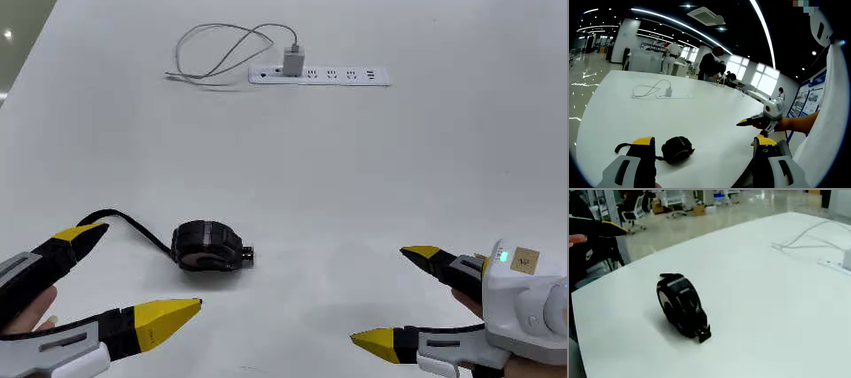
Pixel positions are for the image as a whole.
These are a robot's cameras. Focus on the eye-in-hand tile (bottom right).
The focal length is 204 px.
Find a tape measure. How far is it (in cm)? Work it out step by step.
Location: (682, 306)
Endpoints: (668, 273), (694, 338)
Span in the image = √((694 - 668)² + (338 - 273)²) = 70 px
Actual span ≈ 10.7 cm
Distance = focal length × actual span / span in the image = 204 × 10.7 / 70 = 31.2 cm
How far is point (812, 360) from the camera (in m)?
0.252
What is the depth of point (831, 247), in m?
0.562
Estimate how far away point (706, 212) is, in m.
3.908
